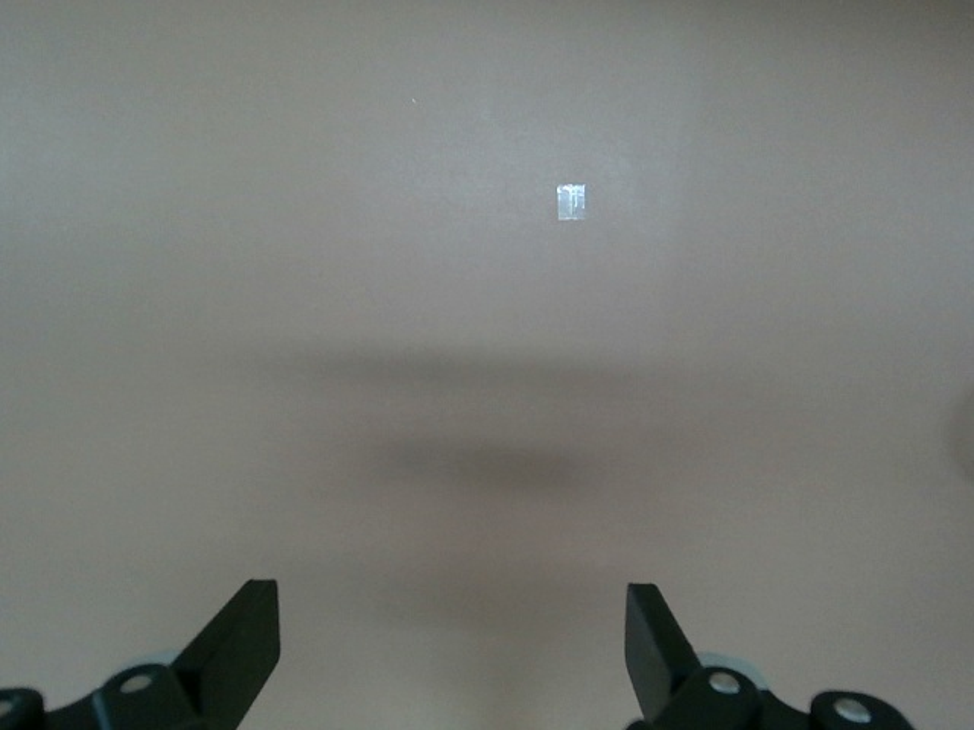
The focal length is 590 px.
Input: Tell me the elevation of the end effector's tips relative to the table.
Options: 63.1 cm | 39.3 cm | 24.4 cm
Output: 39.3 cm
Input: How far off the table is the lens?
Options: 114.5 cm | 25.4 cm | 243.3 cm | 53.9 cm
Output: 53.9 cm
